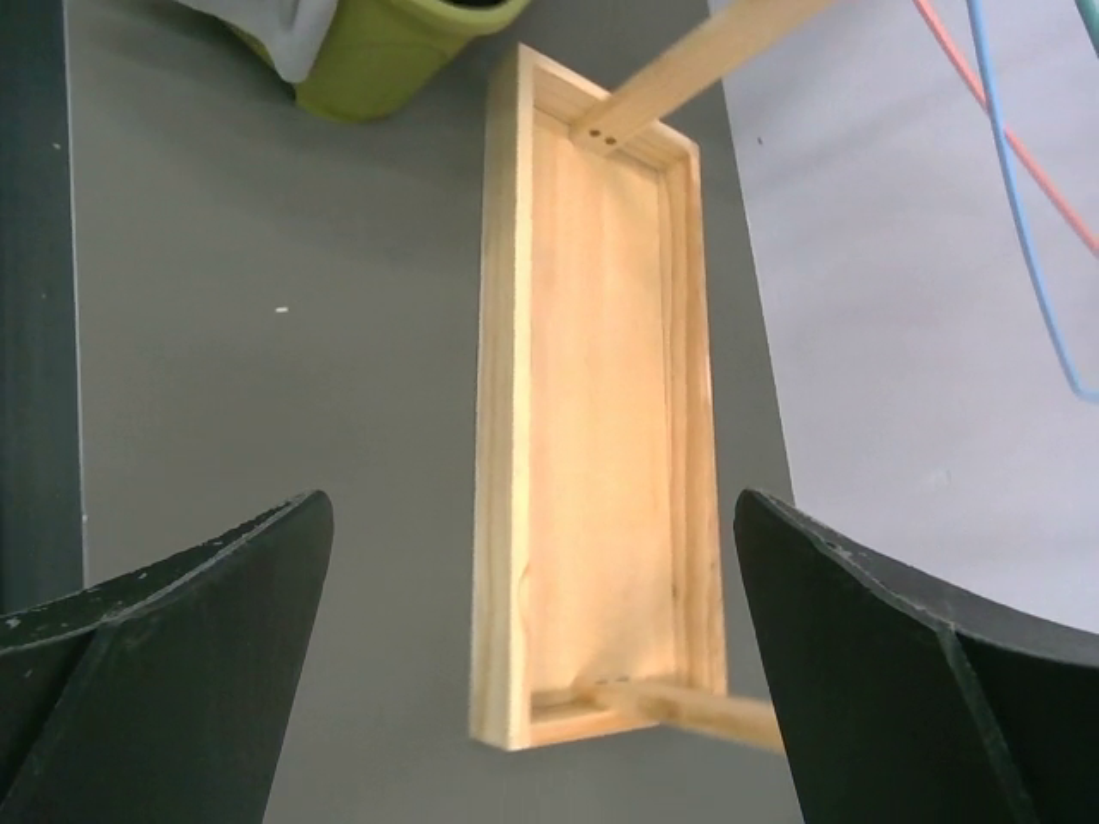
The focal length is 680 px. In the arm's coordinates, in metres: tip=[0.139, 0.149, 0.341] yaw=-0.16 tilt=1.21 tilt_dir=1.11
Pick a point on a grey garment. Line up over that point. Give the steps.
Grey garment: pixel (292, 26)
Where the gripper would land: (190, 550)
Gap right in the picture ≈ -0.003 m
Gap up in the picture ≈ 0.295 m
Picture right, in the arm's axes = (cos(yaw), sin(yaw)) = (cos(-0.16), sin(-0.16)) = (0.987, -0.159)
Picture up, in the arm's axes = (-sin(yaw), cos(yaw)) = (0.159, 0.987)
Move = gap right · picture right + gap up · picture up = -0.003 · (0.987, -0.159) + 0.295 · (0.159, 0.987) = (0.044, 0.292) m
New position = tip + move = (0.139, 0.149) + (0.044, 0.292) = (0.183, 0.441) m
Length of the move = √(0.044² + 0.292²) = 0.295 m
Already lined up (within 0.02 m)? 0.295 ≥ 0.02, so no
